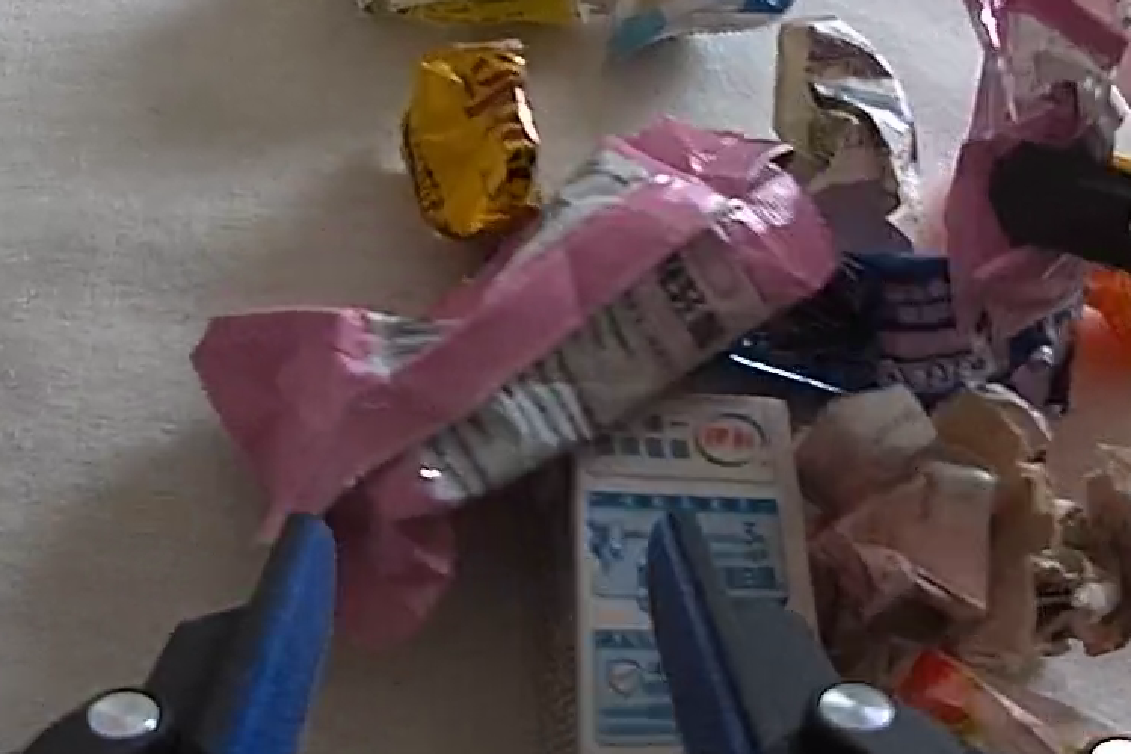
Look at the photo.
Vertically in the frame, which direction is the pink wrapper at (372,420) from the yellow wrapper at (465,127): down or up?
down
Based on the photo, is the yellow wrapper at (465,127) too wide to grip with fingers that open to 8.7 cm? True or false?
false
In which direction, left or right, would the pink wrapper at (372,420) need to slide to be horizontally centred in this wrist-camera image?
right
